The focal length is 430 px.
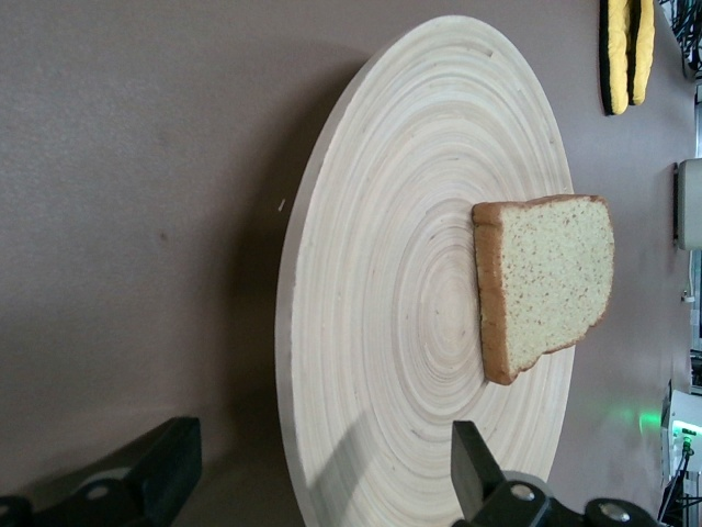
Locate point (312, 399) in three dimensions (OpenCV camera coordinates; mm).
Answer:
(-13, 41, 135)

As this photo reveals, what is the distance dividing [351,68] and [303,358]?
141 millimetres

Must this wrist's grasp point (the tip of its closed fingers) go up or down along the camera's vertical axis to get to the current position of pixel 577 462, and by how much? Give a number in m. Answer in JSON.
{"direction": "down", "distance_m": 0.162}

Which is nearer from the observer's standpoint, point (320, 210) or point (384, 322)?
point (320, 210)

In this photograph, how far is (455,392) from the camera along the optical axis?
25.2 cm

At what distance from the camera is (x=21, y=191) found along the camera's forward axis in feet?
0.350

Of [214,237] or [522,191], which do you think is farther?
[522,191]

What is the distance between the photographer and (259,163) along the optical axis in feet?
0.529

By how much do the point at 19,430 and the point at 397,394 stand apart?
14.4 cm

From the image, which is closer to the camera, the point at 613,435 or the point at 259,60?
the point at 259,60

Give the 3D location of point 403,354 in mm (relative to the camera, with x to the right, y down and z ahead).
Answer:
(24, 42, 209)

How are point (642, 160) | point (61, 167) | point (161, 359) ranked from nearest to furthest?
1. point (61, 167)
2. point (161, 359)
3. point (642, 160)

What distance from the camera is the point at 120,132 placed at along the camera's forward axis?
0.405 ft

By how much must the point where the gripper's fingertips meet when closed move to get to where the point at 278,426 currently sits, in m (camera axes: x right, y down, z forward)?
(-0.021, 0.001, 0.006)

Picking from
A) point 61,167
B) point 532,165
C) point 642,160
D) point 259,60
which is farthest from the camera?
point 642,160

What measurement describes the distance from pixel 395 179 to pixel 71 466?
152 millimetres

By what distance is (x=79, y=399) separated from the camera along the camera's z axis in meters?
0.117

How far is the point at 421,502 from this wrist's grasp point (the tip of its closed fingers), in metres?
0.082

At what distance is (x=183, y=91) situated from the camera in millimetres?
137

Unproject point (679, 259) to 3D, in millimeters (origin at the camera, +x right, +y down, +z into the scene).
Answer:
(977, -26, 1266)

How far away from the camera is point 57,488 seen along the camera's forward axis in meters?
0.115

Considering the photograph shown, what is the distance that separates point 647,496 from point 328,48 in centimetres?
108.3

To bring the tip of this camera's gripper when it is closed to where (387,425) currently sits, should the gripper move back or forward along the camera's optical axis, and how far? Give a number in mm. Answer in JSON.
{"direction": "forward", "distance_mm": 30}

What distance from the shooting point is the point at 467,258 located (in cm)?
26.0

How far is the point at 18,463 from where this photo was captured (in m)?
0.107

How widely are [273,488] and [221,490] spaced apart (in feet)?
0.083

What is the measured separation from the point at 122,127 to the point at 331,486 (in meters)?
0.132
